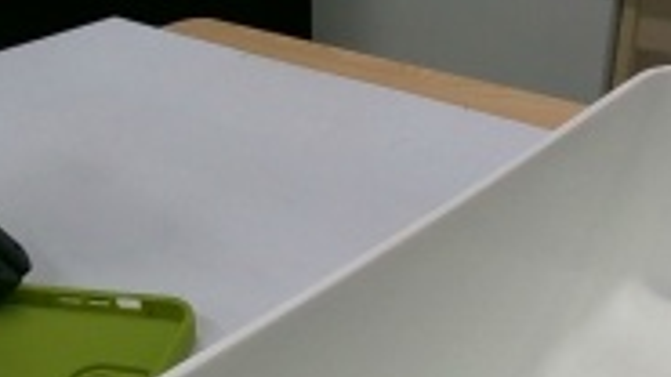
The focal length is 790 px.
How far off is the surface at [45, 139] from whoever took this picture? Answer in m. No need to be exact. The surface at [45, 139] sits about 0.51 m away.
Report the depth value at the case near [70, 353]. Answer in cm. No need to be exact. 30 cm or so.
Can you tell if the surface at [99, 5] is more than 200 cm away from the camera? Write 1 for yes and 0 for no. 0
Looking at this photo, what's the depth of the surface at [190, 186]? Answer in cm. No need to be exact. Approximately 44 cm.
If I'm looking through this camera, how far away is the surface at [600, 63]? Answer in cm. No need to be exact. Around 156 cm.
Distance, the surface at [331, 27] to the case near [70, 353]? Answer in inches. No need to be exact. 68 in or so.
